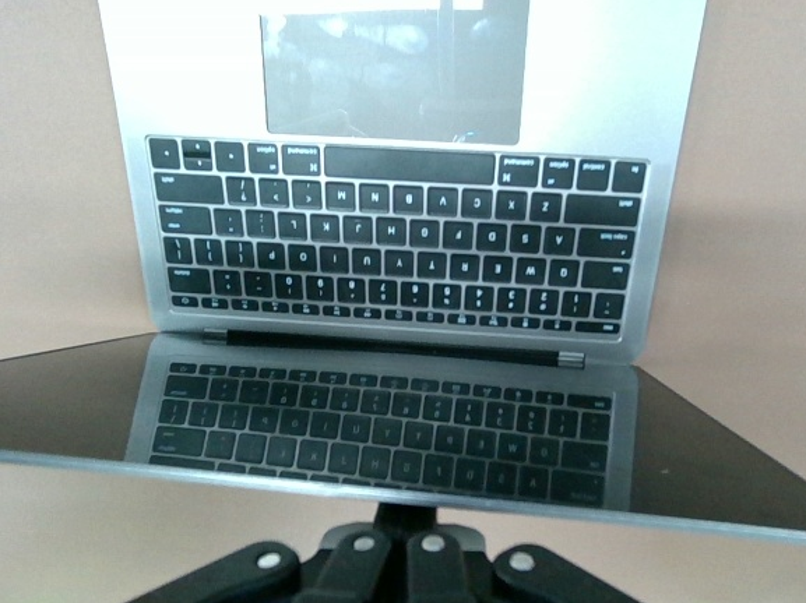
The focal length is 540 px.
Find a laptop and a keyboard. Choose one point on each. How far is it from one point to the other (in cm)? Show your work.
Laptop: at (401, 172), depth ≈ 29.4 cm
Keyboard: at (513, 242), depth ≈ 30.4 cm
Offset in the image plane ≈ 7.2 cm
Depth offset = 30.4 - 29.4 = 1.0 cm
Total distance = sqrt(offset in the image plane^2 + depth offset^2) = sqrt(7.2^2 + 1.0^2) = 7.3 cm
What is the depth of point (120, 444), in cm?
14.6
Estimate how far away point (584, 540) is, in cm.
38.4
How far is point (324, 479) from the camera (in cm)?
13.6
